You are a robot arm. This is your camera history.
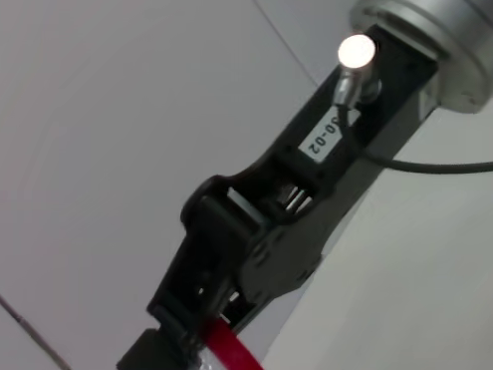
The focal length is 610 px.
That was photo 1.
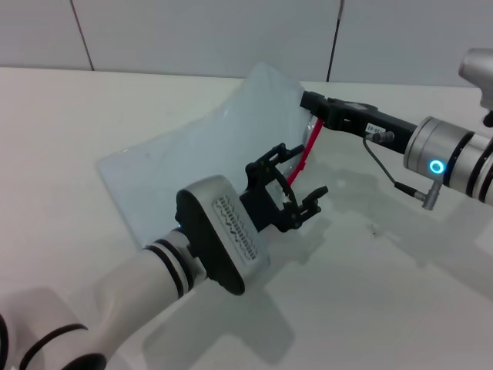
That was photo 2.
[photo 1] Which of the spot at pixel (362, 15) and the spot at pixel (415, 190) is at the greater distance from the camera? the spot at pixel (415, 190)
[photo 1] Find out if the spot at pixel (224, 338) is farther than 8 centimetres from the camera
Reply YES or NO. YES
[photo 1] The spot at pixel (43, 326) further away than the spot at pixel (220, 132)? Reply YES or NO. NO
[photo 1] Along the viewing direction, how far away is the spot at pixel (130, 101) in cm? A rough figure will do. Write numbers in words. forty-seven centimetres
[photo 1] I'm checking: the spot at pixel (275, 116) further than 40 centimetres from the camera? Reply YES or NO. YES
